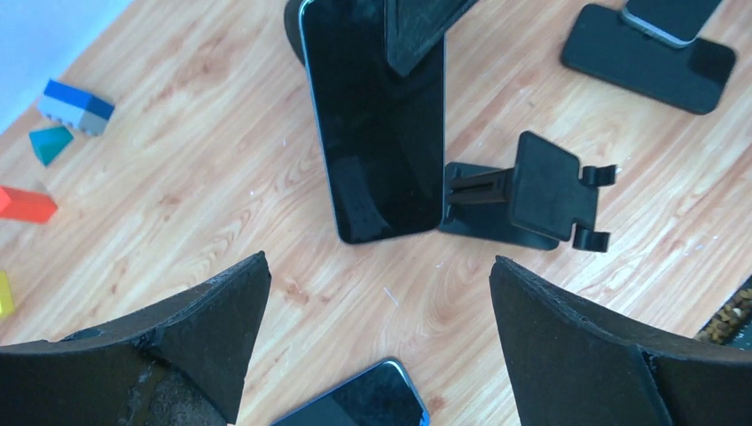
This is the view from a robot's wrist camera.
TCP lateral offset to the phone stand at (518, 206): 9 cm to the right
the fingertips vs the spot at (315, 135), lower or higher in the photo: Lower
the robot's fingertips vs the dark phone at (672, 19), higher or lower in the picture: Lower
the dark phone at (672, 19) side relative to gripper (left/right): Right
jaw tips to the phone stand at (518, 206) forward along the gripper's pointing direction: 9 cm
